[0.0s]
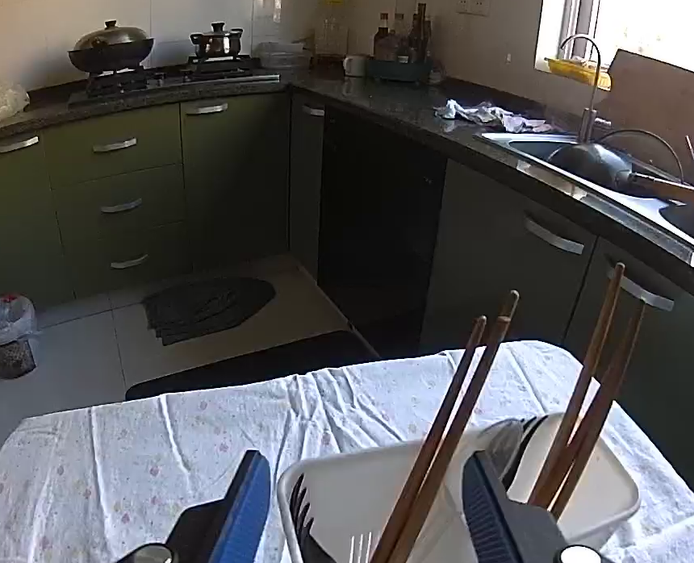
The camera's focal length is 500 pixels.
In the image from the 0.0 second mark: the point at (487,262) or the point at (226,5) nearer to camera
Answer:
point at (487,262)
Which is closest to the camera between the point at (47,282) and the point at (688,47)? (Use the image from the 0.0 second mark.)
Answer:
point at (688,47)
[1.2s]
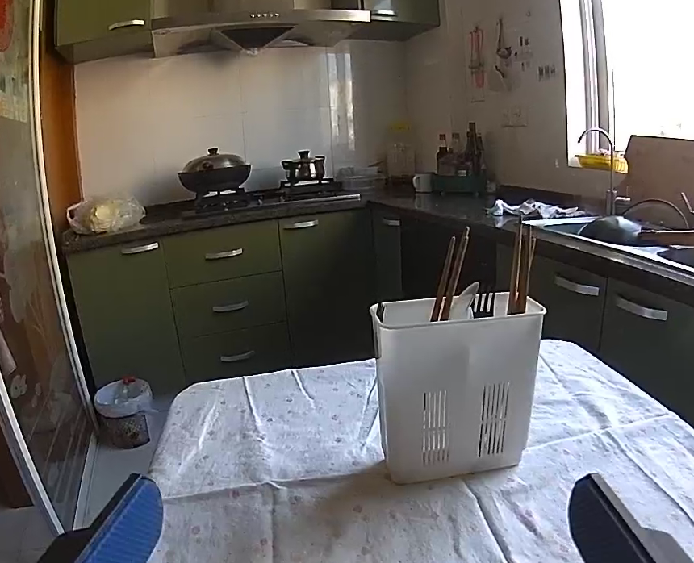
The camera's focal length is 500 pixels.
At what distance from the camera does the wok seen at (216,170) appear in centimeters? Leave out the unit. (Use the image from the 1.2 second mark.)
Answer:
199
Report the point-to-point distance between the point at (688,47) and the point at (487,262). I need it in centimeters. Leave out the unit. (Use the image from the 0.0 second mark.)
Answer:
89
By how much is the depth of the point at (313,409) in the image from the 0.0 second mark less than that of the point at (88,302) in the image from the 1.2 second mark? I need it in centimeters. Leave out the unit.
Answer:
135
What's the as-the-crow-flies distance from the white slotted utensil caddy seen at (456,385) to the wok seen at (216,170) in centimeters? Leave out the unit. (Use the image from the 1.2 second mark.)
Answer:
181
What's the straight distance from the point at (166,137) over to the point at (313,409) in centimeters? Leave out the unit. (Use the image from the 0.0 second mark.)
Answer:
140
